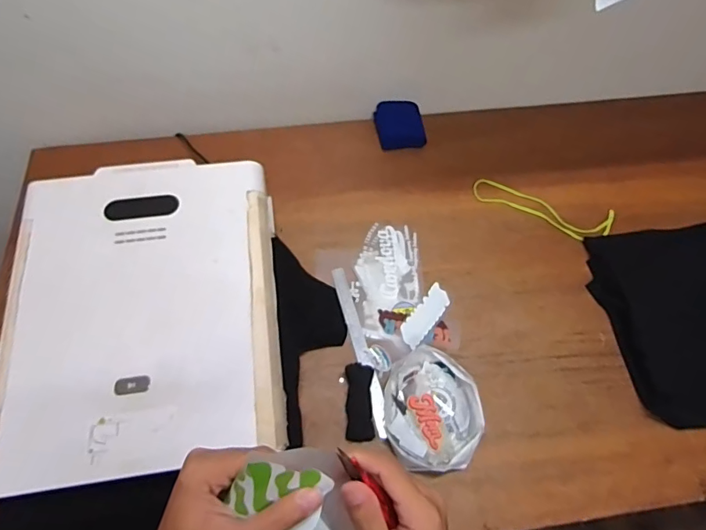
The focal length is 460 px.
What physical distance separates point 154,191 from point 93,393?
347 mm

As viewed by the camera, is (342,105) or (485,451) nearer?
(485,451)

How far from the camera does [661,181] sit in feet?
3.429

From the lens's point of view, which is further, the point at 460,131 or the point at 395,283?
the point at 460,131

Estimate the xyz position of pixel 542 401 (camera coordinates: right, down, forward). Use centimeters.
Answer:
(34.8, 25.0, 84.8)

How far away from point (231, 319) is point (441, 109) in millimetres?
754

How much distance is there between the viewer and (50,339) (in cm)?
68.4

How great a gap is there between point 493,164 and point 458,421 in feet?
1.964

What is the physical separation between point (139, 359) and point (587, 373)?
30.58 inches

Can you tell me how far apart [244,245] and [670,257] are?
0.978 m

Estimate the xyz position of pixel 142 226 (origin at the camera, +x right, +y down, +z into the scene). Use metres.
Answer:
(-0.351, -0.064, 0.772)

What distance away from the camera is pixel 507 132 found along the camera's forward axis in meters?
1.114

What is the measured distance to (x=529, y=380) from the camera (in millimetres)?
860

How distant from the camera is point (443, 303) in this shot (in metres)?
0.919

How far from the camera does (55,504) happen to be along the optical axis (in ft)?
2.349

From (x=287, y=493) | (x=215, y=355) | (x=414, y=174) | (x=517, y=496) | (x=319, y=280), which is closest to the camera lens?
(x=287, y=493)

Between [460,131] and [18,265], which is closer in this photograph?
[18,265]

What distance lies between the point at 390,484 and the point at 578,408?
663mm

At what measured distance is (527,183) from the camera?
106.3 cm

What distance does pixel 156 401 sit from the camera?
0.652 metres

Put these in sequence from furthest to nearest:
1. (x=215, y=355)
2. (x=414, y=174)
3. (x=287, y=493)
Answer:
(x=414, y=174), (x=215, y=355), (x=287, y=493)

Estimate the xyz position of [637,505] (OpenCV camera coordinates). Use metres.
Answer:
(0.471, 0.397, 0.765)

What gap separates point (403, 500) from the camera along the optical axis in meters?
0.312
